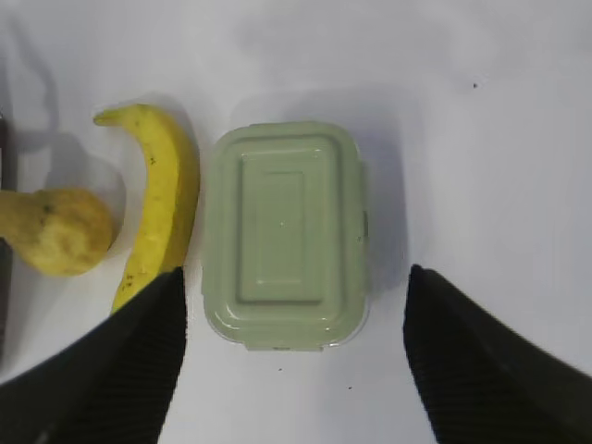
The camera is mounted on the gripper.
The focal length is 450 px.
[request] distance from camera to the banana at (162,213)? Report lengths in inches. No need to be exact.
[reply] Around 13 inches.
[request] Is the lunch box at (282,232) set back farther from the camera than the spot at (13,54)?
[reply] no
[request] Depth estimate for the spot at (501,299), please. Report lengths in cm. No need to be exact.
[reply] 31 centimetres, roughly.
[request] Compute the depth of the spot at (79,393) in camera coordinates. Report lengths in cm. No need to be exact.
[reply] I'd estimate 7 centimetres.
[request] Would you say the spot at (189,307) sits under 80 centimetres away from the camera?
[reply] yes
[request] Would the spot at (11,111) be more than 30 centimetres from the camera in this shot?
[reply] yes
